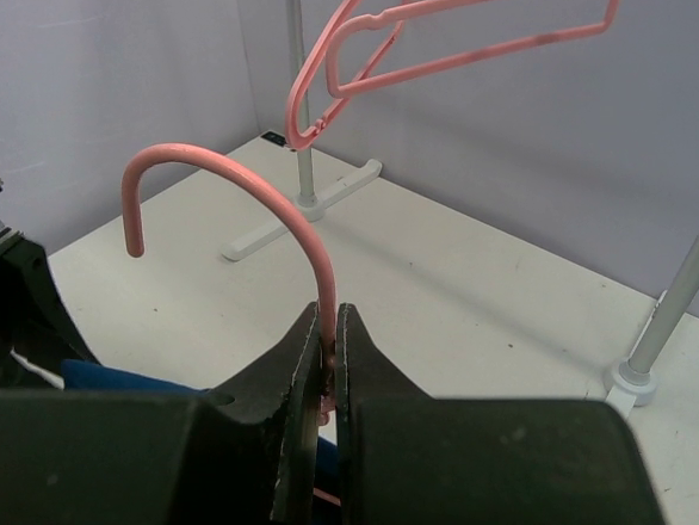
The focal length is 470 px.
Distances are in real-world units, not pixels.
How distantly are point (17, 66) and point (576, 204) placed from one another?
866 millimetres

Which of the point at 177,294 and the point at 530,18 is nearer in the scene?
the point at 530,18

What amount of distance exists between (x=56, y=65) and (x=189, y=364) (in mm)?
508

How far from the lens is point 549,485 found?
1.27 inches

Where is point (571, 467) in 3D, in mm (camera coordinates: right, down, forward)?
(16, 15, 33)

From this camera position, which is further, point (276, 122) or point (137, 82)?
point (276, 122)

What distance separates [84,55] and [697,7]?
84.2cm

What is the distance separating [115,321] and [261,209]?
324 mm

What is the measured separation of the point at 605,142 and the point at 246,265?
0.574 metres

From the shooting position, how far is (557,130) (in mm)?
682

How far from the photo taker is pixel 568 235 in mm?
763

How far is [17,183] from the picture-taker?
0.747m

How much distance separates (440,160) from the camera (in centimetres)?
84.9

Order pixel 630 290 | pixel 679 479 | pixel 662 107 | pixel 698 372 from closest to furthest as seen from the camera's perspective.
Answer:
pixel 679 479, pixel 662 107, pixel 698 372, pixel 630 290

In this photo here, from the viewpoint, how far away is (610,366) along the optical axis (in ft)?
2.067

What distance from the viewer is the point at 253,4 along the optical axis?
890mm

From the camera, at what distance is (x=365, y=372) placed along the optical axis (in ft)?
0.295

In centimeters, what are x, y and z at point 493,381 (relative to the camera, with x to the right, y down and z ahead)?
(19.1, 15.8, 62.0)

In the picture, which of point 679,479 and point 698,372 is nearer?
point 679,479

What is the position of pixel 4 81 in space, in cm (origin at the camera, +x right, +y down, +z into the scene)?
(-50.2, -26.3, 67.4)

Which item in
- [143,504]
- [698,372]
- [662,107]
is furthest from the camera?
[698,372]

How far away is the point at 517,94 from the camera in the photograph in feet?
2.264

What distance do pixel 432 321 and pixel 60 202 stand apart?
26.40 inches
